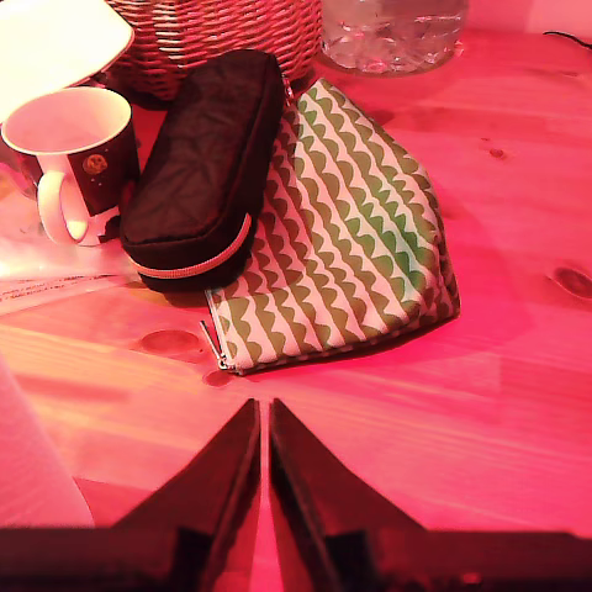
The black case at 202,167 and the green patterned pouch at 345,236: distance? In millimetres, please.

It's about 100 mm.

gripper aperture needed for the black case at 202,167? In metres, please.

Looks like 0.080 m.

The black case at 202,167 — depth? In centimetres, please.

The black case at 202,167 sits about 34.7 cm away.

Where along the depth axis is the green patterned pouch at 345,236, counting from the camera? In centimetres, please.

Estimated at 35.3 cm.

